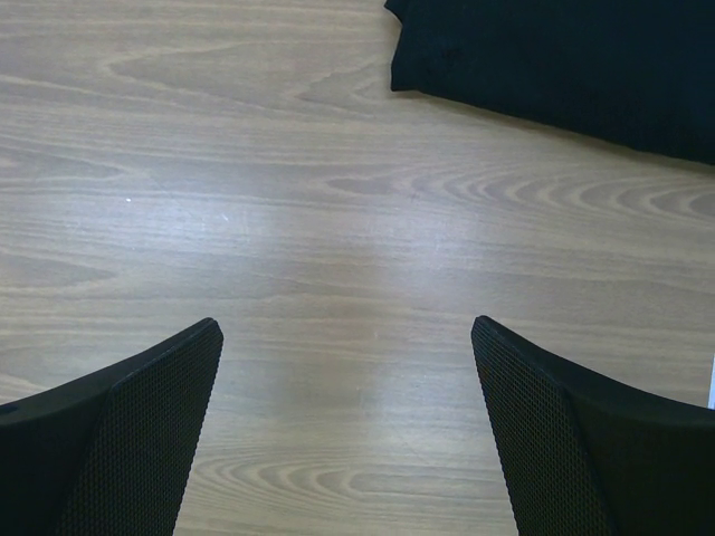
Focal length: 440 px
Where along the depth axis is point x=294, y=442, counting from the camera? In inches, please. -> Roughly 12 inches.
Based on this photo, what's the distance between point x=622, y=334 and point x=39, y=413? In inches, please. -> Roughly 13 inches.
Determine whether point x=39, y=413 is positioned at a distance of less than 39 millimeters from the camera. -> Nope.
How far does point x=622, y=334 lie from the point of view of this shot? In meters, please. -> Roughly 0.31 meters.
